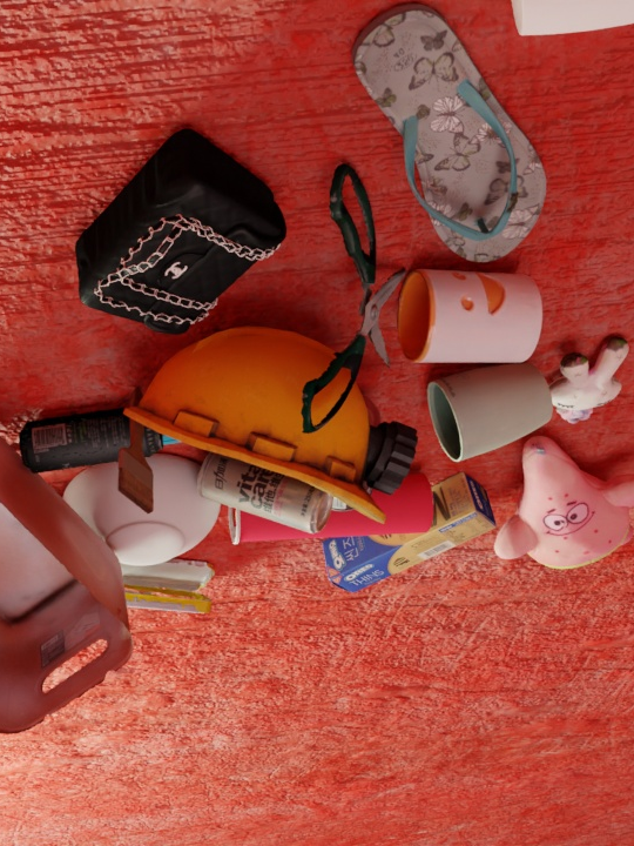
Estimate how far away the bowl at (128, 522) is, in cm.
118.7
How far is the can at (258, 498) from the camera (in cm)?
112.1
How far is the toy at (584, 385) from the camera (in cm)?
110.1
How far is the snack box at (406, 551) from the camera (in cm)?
128.1
